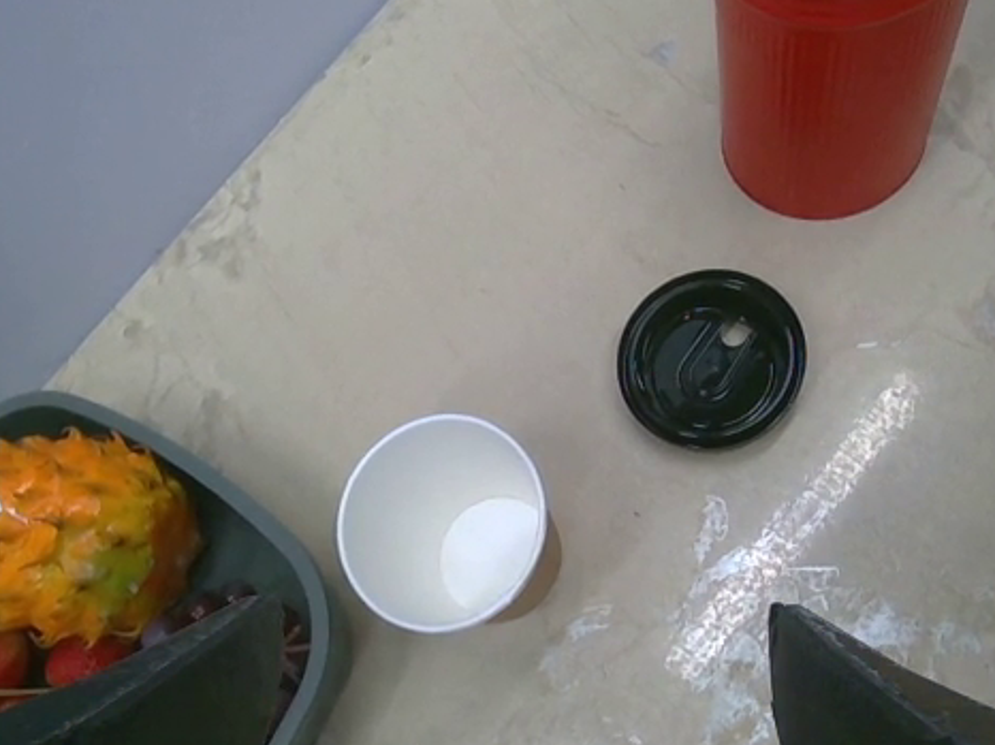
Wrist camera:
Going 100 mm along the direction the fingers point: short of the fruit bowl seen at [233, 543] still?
Yes.
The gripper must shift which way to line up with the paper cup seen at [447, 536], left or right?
Left.
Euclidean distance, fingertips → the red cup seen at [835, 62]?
282 mm.
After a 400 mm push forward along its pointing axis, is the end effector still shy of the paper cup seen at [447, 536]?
No.
